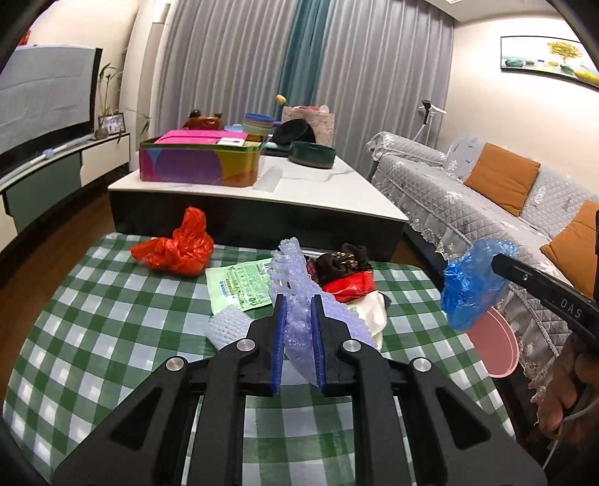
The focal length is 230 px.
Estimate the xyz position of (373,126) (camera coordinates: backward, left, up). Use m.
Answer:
(-1.981, -0.722, 1.158)

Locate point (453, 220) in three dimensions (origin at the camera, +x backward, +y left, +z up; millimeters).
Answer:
(-838, -669, 104)

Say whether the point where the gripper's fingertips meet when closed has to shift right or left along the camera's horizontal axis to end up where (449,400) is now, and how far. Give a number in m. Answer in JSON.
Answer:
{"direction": "right", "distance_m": 0.045}

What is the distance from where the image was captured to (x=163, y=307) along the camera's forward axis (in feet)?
0.846

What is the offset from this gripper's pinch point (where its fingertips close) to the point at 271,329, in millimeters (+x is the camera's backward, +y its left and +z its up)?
(46, 11, 2)

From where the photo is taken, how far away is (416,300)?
35.8 cm

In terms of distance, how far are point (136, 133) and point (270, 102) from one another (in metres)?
1.189

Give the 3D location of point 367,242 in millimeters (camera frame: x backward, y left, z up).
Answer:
(-423, -127, 3)

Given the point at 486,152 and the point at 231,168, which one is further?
the point at 486,152

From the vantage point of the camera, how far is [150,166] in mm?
346

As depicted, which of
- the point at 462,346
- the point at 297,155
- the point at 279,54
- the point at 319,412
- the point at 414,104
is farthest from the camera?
the point at 414,104

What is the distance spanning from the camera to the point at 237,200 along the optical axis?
36.0 centimetres

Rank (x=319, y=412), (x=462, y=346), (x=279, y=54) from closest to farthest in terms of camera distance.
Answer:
(x=319, y=412) → (x=462, y=346) → (x=279, y=54)

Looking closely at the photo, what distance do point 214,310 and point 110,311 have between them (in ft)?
0.507

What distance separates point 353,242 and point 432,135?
7.667 feet

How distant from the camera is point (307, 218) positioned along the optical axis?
38.7 centimetres

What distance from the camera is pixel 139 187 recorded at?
1.088 ft

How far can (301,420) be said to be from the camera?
17.6 cm

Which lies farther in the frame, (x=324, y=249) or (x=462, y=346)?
(x=324, y=249)

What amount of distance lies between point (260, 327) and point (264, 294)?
0.785 feet

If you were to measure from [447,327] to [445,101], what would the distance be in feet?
8.521

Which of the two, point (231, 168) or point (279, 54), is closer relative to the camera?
point (231, 168)

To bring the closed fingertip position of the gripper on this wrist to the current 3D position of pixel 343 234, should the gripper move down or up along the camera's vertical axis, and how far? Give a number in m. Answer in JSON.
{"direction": "up", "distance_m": 0.051}

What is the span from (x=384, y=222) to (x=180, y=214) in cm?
36.5

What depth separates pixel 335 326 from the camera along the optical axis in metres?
0.090

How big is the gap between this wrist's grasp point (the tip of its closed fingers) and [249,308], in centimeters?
18.1

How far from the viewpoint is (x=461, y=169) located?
144.7 centimetres
